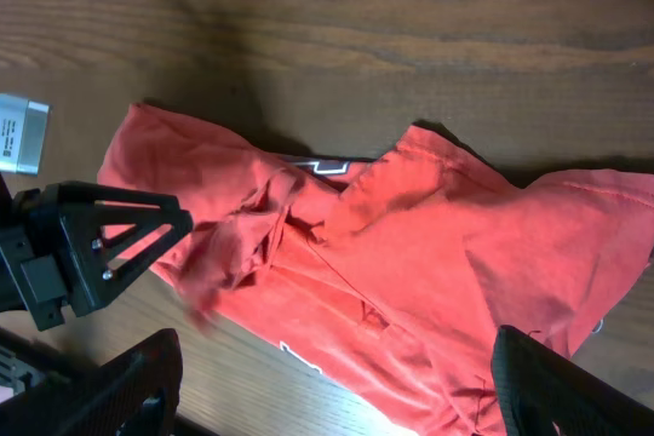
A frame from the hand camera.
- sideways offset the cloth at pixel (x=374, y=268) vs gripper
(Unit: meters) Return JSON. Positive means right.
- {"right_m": 0.028}
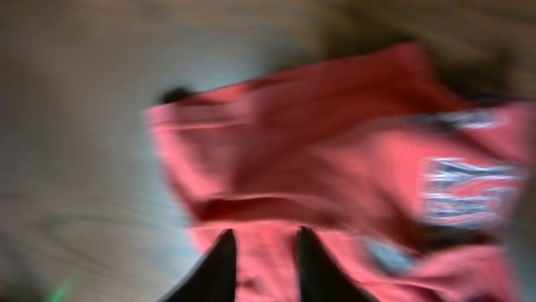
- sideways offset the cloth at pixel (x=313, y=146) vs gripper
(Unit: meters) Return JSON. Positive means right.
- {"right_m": 0.033}
